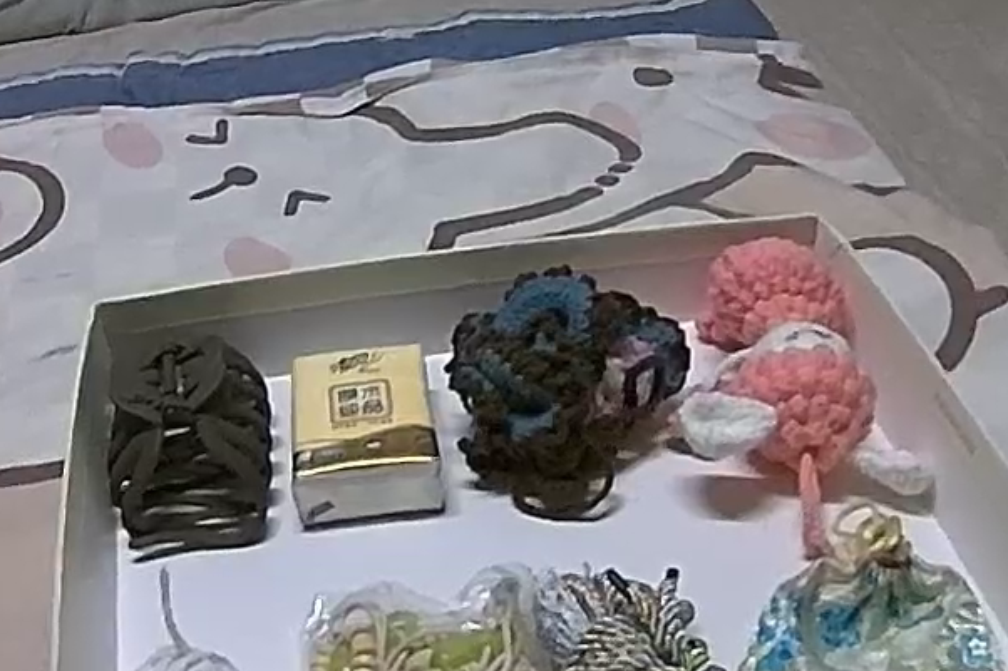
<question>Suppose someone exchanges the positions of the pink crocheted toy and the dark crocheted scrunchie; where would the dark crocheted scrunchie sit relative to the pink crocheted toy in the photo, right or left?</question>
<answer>right</answer>
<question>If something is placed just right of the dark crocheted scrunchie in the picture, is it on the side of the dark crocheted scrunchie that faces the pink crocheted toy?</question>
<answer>yes</answer>
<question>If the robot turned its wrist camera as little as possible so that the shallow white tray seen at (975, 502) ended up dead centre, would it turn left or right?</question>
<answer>right</answer>
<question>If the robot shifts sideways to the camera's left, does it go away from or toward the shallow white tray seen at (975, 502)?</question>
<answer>away from</answer>
